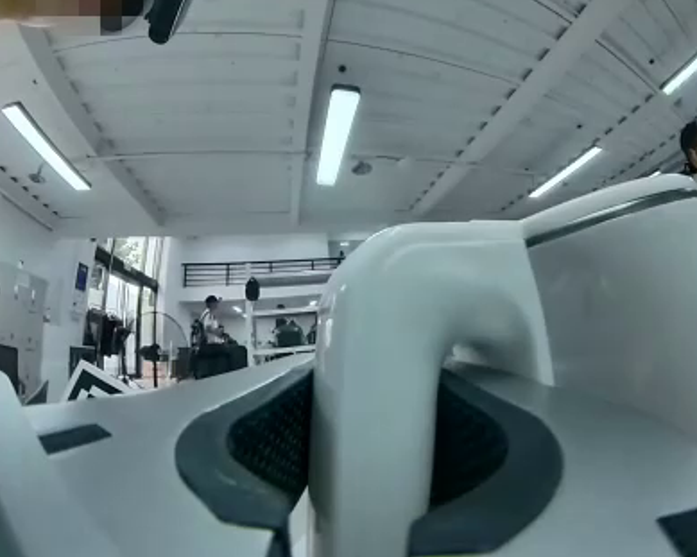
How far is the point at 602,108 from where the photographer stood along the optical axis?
1.955m

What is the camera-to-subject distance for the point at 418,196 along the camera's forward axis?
12.496ft

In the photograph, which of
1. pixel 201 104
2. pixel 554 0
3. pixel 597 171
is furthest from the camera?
pixel 597 171

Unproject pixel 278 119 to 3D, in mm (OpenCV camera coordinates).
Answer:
(-641, -1373, 2079)

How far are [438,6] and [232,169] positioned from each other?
250.0 centimetres

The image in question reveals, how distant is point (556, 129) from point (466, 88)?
1.545 meters

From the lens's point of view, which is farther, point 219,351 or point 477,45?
point 219,351

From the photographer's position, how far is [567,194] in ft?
12.035

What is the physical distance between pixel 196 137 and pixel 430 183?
2936 millimetres

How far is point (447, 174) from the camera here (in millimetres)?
3172

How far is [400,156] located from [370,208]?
1295 mm

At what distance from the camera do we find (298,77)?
161.1cm

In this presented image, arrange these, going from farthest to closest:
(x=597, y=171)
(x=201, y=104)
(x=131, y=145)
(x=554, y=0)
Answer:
(x=597, y=171) > (x=131, y=145) > (x=201, y=104) > (x=554, y=0)

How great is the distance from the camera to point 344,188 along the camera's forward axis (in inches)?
134.12

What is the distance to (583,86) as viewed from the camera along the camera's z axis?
170.1 centimetres

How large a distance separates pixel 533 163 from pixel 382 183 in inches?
87.12

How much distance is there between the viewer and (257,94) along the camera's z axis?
1.782 meters

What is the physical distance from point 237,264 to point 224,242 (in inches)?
22.30

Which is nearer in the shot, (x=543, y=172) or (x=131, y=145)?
(x=131, y=145)

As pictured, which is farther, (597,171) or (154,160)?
(597,171)

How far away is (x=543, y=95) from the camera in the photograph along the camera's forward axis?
176.1cm

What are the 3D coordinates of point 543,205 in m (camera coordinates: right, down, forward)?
(3.546, -1.206, 4.078)

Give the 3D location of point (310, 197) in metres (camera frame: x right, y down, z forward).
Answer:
(-0.519, -1.072, 3.520)
